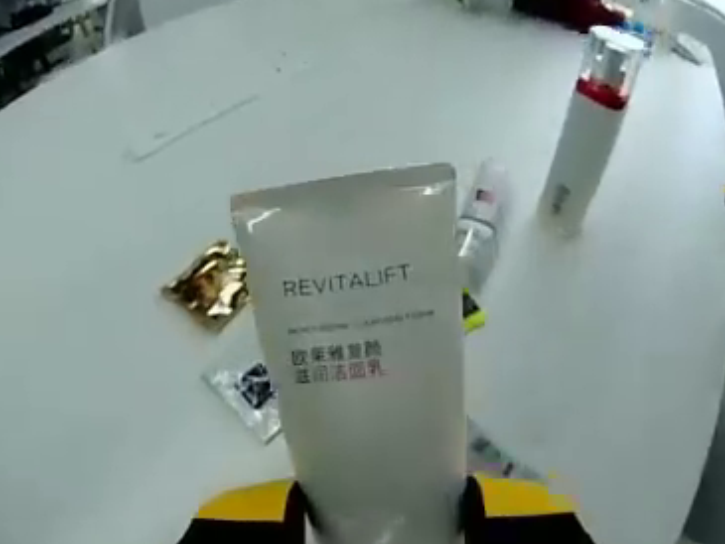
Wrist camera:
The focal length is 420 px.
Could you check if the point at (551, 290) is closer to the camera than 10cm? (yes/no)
no

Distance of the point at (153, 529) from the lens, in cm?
18cm or so.

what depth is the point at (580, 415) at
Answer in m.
About 0.22m from the camera.

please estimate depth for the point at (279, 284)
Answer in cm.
The point at (279, 284) sits about 8cm away.

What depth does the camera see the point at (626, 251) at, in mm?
313mm or so.

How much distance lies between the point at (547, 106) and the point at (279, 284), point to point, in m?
I'd say 0.53m.

